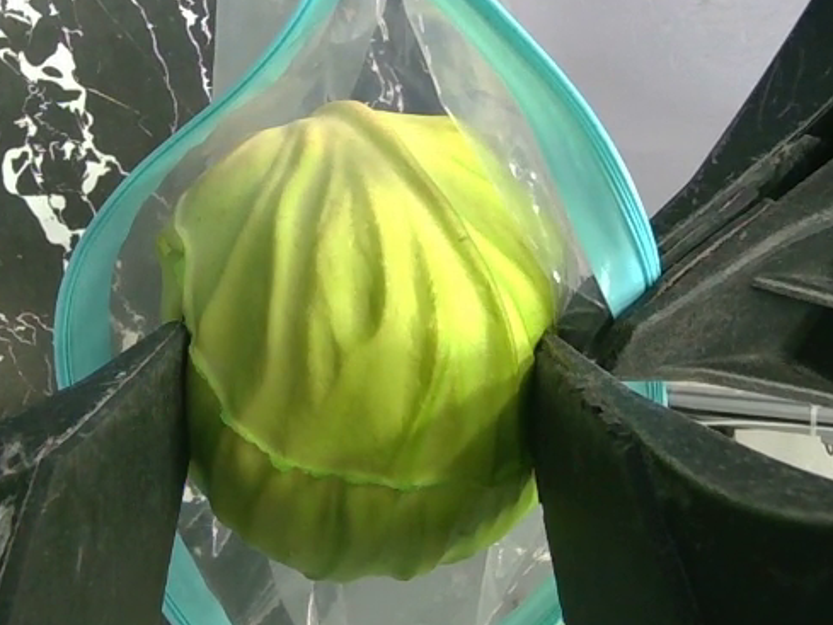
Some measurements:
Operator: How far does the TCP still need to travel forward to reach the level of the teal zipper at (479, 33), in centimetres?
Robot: 3.8
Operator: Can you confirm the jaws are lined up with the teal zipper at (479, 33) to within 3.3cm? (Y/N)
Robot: N.
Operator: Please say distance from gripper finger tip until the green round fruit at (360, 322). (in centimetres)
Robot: 3.1
